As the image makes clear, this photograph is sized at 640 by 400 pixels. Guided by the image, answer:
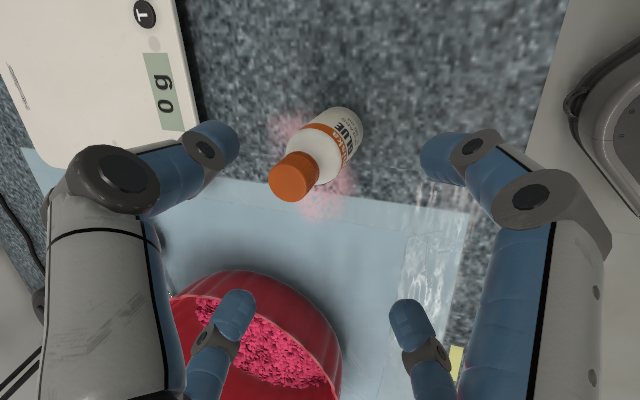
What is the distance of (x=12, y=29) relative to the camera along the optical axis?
0.930 feet

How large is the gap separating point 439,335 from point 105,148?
0.318 metres

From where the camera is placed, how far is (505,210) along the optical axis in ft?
0.203

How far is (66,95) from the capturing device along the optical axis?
0.298 m

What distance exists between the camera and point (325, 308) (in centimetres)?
34.1

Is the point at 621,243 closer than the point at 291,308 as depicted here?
No

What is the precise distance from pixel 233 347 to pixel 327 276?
7.69 inches

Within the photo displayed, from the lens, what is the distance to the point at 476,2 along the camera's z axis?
0.184 m

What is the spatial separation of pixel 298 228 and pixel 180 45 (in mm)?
173

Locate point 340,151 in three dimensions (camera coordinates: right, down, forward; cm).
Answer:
(1.2, -2.8, 18.9)

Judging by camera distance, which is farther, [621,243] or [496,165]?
[621,243]

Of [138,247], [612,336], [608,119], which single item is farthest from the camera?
[612,336]

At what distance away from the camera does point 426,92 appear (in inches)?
8.41

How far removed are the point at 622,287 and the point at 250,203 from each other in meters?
1.198

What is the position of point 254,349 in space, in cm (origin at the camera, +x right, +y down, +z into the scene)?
(-7.9, 18.1, 39.6)

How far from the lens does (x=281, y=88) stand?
24.6 cm

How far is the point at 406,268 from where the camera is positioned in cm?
28.3

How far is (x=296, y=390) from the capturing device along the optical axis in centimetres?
41.0

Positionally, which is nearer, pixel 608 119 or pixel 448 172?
pixel 448 172

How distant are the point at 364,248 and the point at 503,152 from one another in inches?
8.65

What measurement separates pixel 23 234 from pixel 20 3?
0.345 m

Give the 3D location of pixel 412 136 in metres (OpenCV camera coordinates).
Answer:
(0.065, -0.045, 0.230)

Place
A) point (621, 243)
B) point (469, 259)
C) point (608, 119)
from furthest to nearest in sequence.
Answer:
point (621, 243) > point (608, 119) > point (469, 259)
